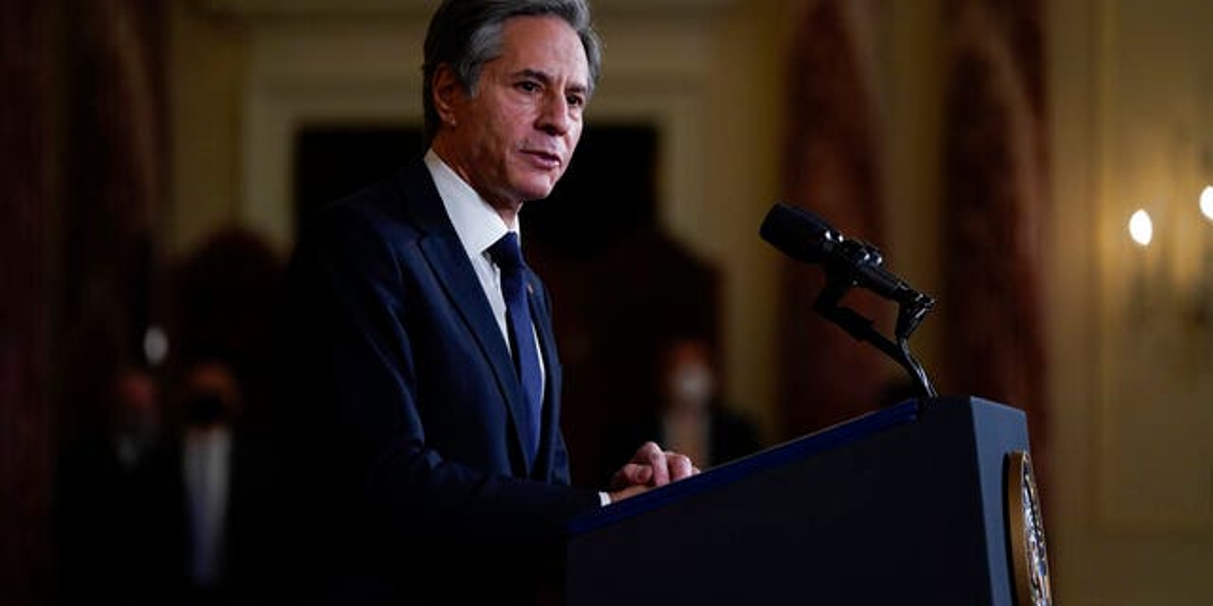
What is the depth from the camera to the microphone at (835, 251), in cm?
382.2
